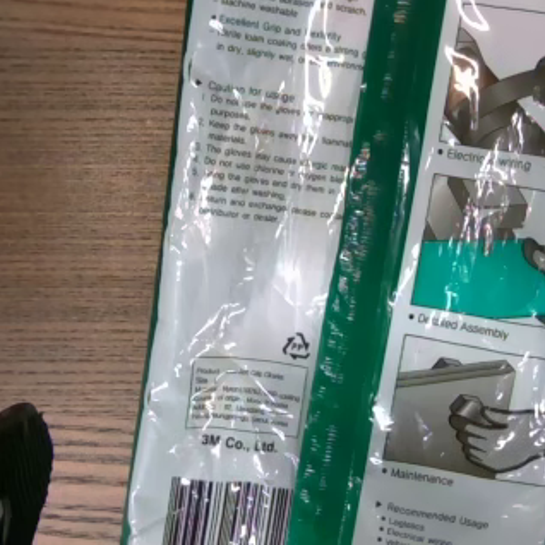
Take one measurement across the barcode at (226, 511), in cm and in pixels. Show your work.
Physical span ≈ 3.5 cm
Edges: (168, 511), (287, 511)
Span in pixels = 287 - 168 = 119 px
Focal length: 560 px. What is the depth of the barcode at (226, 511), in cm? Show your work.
Depth = focal length * physical span / span in pixels = 560 * 3.5 / 119 = 16.5 cm
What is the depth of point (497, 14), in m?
0.153
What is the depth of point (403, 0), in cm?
15.4
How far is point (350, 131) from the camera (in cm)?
15.8
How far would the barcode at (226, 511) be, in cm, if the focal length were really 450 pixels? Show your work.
Depth = focal length * physical span / span in pixels = 450 * 3.5 / 119 = 13.2 cm
